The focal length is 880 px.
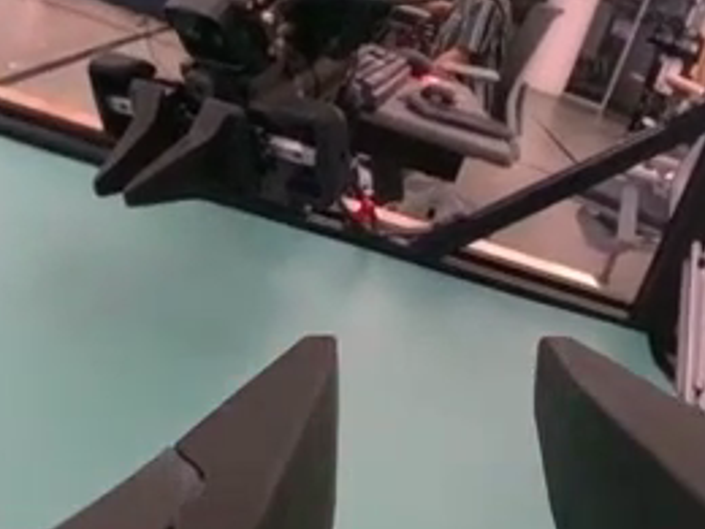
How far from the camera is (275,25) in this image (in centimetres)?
53.8

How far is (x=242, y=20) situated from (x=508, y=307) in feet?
1.251

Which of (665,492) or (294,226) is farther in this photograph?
(294,226)

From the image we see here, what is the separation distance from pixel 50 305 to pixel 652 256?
57.0 centimetres

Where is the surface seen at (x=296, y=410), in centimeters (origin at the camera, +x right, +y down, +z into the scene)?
(-0.5, 1.4, 8.3)

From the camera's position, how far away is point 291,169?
526mm

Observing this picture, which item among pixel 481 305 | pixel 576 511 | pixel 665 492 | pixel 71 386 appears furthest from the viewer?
pixel 481 305

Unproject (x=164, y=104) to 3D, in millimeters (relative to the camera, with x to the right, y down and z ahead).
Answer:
(-113, -96, 522)

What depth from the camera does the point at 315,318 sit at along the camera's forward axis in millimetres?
617

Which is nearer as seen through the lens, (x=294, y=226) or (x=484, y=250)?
(x=294, y=226)

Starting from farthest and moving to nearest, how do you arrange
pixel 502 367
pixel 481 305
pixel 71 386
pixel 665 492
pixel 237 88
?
pixel 481 305, pixel 502 367, pixel 237 88, pixel 71 386, pixel 665 492

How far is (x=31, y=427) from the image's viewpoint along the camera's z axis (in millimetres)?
407

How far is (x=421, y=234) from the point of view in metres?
0.795

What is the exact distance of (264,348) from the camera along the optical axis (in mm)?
554

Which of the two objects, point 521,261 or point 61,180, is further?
point 521,261

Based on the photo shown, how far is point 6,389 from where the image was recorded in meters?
0.430

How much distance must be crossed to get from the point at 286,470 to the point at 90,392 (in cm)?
40.2

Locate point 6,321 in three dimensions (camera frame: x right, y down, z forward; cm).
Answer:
(-18.9, 3.1, 48.4)

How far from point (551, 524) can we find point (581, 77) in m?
4.353

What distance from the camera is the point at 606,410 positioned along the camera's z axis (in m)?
0.084

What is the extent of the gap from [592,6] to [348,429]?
4.394 m

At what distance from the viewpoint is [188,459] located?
7.3 centimetres

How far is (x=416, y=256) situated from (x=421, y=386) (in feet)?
0.779
